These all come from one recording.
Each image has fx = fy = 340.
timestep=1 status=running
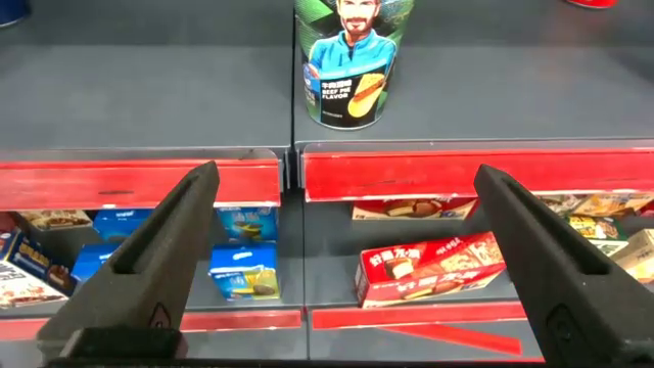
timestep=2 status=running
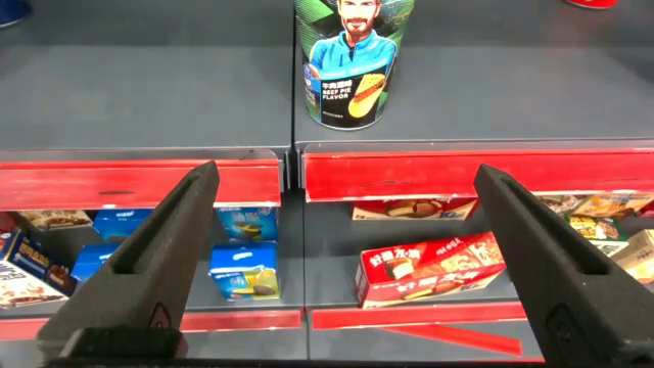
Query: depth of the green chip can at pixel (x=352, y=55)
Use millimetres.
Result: Close to 214 mm.
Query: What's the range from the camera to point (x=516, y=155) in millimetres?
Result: Its depth is about 254 mm.
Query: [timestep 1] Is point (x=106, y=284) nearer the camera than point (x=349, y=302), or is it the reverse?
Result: Point (x=106, y=284) is nearer the lens.
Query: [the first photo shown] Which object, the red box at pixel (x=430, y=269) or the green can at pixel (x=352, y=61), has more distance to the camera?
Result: the red box
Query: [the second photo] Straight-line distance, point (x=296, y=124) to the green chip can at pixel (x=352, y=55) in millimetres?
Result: I'd say 74 mm.
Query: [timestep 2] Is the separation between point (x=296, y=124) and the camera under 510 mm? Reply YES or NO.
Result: YES
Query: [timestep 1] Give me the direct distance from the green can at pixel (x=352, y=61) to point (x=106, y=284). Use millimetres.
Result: Roughly 188 mm in a straight line.
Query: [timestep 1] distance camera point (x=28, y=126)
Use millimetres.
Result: About 261 mm.
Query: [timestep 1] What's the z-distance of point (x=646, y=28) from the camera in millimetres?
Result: Somewhere near 351 mm.
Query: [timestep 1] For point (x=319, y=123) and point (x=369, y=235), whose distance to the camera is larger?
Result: Looks like point (x=369, y=235).
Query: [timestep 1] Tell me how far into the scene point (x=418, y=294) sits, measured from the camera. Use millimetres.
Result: Depth: 539 mm.
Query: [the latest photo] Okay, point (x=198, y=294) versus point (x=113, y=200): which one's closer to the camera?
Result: It looks like point (x=113, y=200) is nearer.
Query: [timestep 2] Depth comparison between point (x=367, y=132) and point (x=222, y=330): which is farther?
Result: Point (x=222, y=330) is deeper.
